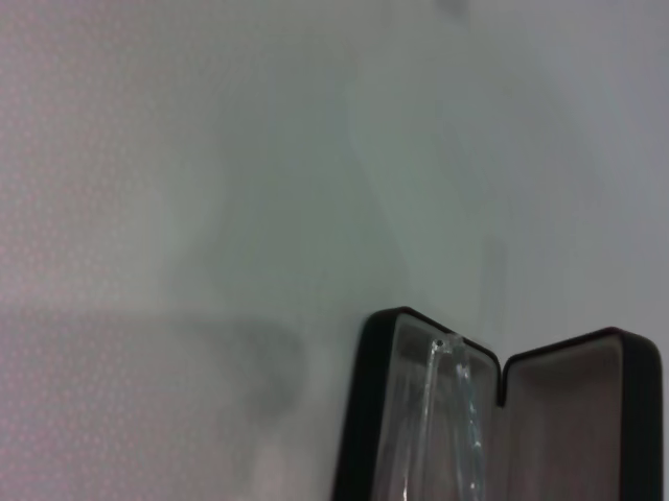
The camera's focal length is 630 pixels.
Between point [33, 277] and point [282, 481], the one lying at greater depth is point [282, 481].
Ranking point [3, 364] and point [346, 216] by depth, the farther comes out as point [346, 216].
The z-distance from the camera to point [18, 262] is 13.8 centimeters.
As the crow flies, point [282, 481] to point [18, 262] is 8.9 centimeters.
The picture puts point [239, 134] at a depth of 18.5 centimeters.
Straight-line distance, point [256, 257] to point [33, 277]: 6.0 centimeters.
